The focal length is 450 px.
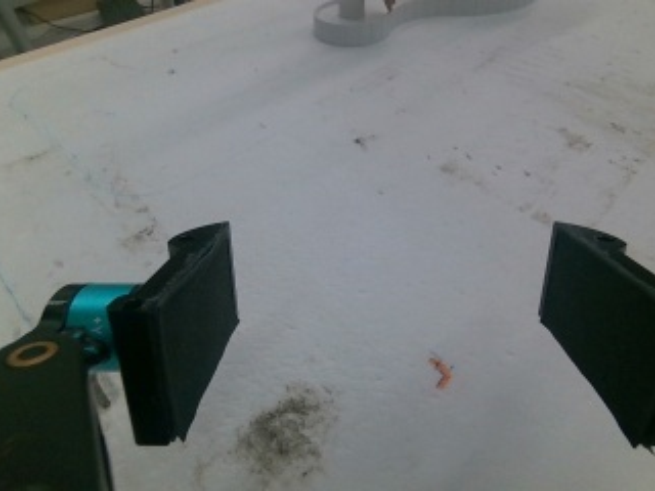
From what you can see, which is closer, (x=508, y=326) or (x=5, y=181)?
(x=508, y=326)

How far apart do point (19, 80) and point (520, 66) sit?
342 millimetres

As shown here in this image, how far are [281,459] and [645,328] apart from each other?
10.4 centimetres

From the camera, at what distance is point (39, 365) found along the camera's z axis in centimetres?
6.5

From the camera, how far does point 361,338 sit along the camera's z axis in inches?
6.27

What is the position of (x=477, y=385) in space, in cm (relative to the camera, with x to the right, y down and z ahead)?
(5.0, 4.6, 14.4)

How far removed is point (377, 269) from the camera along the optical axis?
181 millimetres

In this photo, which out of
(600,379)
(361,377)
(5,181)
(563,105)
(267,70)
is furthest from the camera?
(267,70)

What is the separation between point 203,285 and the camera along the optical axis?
0.088 meters

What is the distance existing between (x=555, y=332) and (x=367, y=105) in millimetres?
200

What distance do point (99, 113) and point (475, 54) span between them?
254mm

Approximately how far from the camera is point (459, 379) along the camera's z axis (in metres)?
0.146

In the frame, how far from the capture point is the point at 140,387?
7.3cm

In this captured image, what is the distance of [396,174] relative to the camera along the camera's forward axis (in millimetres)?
222

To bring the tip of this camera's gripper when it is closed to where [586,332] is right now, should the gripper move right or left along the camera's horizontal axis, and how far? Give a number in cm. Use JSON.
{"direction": "right", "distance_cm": 3.8}

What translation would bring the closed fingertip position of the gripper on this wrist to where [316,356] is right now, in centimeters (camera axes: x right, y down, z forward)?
(-1.9, 3.1, 4.2)

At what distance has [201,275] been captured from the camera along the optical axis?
0.087 metres

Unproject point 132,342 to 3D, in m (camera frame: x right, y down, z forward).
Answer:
(-0.031, 0.015, 0.071)

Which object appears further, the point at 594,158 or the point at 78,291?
the point at 594,158

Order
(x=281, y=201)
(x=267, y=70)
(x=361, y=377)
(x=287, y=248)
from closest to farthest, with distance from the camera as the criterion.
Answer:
(x=361, y=377) < (x=287, y=248) < (x=281, y=201) < (x=267, y=70)

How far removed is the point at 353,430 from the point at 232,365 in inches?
1.86

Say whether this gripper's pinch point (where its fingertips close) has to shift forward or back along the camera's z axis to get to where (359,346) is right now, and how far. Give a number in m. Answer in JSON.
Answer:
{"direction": "forward", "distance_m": 0.044}

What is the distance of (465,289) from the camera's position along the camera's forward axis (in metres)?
0.171

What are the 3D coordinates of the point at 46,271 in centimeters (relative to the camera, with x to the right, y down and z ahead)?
(-11.7, 1.1, 18.9)

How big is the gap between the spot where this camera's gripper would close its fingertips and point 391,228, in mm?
86

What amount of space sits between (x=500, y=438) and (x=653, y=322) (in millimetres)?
78

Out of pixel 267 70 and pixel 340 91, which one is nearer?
pixel 340 91
